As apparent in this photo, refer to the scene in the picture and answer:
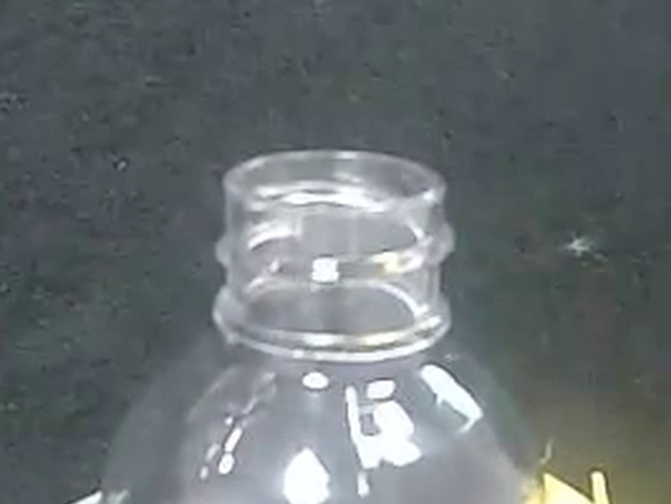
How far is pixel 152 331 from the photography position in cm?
22.8

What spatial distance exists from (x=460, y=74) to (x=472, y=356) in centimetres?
8.3

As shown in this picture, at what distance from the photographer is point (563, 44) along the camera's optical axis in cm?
31.9

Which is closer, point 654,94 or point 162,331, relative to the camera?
point 162,331

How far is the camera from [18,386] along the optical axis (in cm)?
21.2

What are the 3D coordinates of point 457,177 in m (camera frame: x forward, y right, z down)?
(0.279, 0.029, -0.018)

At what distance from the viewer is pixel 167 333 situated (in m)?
0.229

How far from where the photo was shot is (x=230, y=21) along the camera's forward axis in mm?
281

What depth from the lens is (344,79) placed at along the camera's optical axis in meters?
0.284

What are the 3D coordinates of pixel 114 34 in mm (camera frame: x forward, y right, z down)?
(266, -51, -50)

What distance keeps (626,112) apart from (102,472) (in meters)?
0.177

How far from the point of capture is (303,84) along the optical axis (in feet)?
0.913

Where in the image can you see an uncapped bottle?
[334, 253]

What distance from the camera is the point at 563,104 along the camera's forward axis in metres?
0.306

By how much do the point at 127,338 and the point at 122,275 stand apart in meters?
0.014

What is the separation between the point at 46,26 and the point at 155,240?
0.193ft

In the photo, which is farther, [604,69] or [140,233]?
[604,69]
